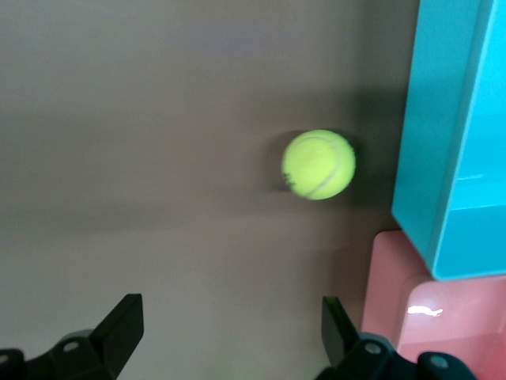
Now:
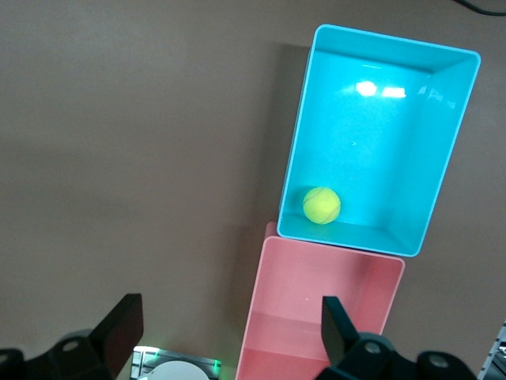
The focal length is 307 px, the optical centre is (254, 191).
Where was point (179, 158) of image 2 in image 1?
[213, 176]
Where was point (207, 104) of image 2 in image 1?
[241, 67]
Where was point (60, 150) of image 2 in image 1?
[11, 213]
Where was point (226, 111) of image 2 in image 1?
[279, 72]
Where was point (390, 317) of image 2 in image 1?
out of view
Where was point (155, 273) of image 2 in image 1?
[219, 338]
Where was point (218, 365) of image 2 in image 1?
out of view
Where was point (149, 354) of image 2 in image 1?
out of view
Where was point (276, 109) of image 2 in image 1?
[372, 44]
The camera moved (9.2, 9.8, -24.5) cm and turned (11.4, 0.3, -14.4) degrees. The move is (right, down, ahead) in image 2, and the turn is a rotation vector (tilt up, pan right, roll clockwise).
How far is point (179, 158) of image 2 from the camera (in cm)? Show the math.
Match in image 1: (213, 176)
Lens distortion: small
Without the rotation = (213, 176) rotated by (-11.4, -0.3, 14.4) degrees = (208, 227)
Parallax in y = 227 - 158 = 69 px
Pixels from centre = 227 - 191 = 36 px
Depth = (focal length * move down - pixels from centre * move ahead) / parallax = (307 * 9.8 - 36 * (-24.5)) / 69 = (3008.6 - (-882)) / 69 = 3890.6 / 69 = 56.4 cm
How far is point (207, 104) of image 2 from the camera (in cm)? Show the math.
Match in image 1: (241, 67)
Lens distortion: small
Without the rotation = (241, 67) rotated by (-11.4, -0.3, 14.4) degrees = (262, 133)
Parallax in x = 262 - 207 = 55 px
Pixels from centre = 262 - 254 = 8 px
Depth = (focal length * move right - pixels from centre * move ahead) / parallax = (307 * 9.2 - 8 * (-24.5)) / 55 = (2824.4 - (-196)) / 55 = 3020.4 / 55 = 54.9 cm
